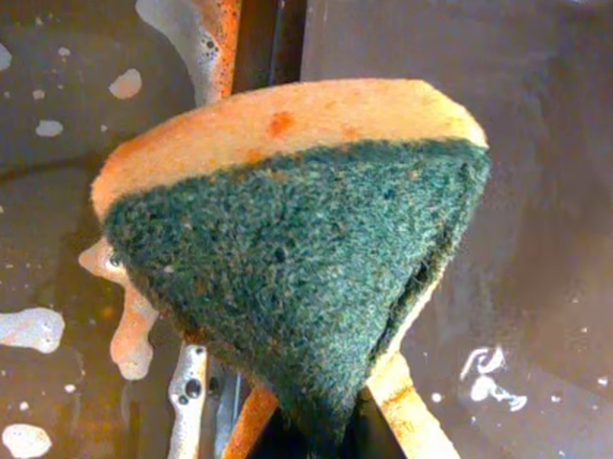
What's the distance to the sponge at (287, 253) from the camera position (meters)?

0.068 meters.

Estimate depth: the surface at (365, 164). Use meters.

0.065 meters.

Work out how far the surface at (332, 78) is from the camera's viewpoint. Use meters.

0.195 meters.

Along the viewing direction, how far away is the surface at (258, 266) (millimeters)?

68 millimeters.

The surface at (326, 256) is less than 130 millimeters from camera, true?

Yes.

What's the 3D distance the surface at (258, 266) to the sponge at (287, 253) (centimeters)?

0.5 centimeters.

